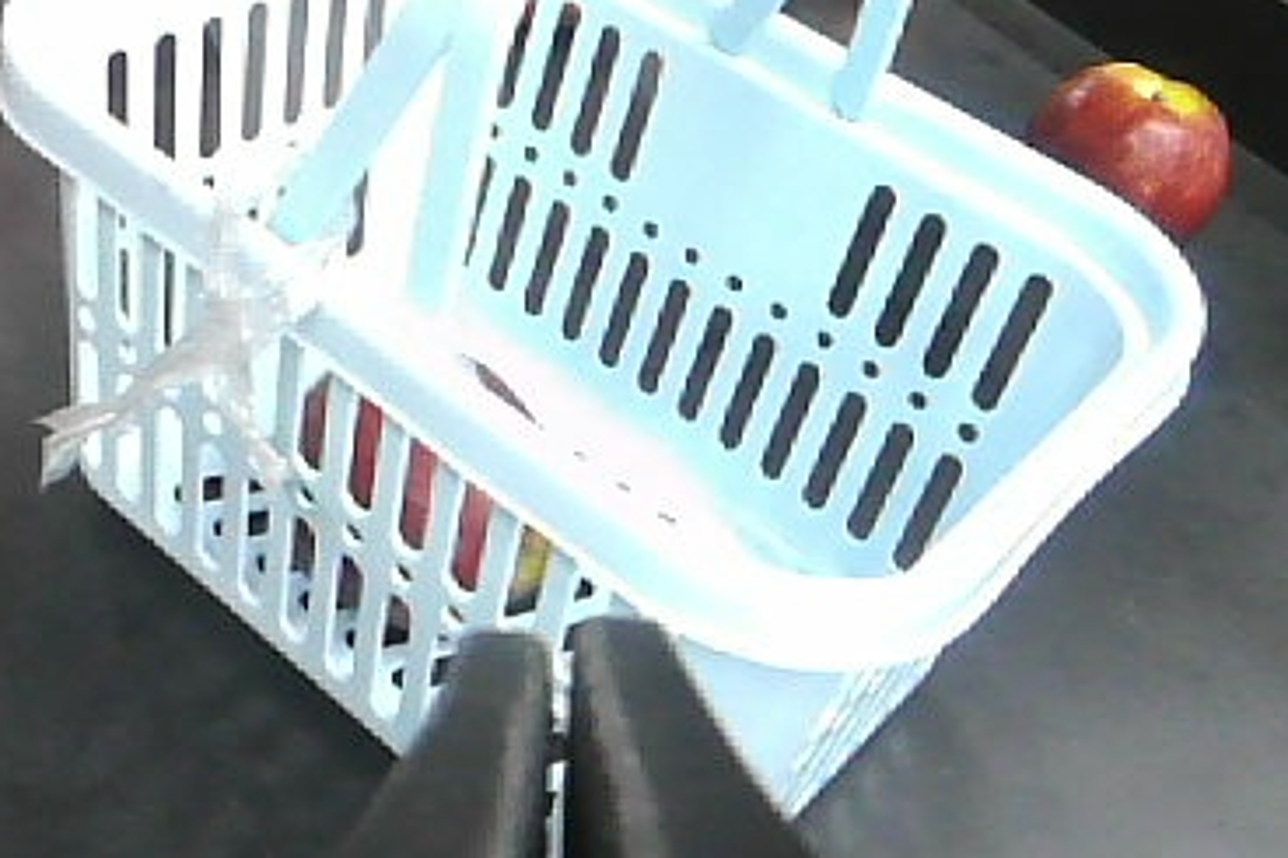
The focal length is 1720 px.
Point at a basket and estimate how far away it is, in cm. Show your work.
Pixel: (1023, 365)
Edge pixels: (52, 479), (1122, 199)
Size in pixels = √((1122 − 52)² + (479 − 199)²) = 1106 px
True size ≈ 31.0 cm
Distance = focal length × true size ÷ size in pixels = 1720 × 31.0 ÷ 1106 = 48.2 cm
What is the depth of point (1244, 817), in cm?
49.6
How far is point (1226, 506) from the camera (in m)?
0.606
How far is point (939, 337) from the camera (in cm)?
53.7
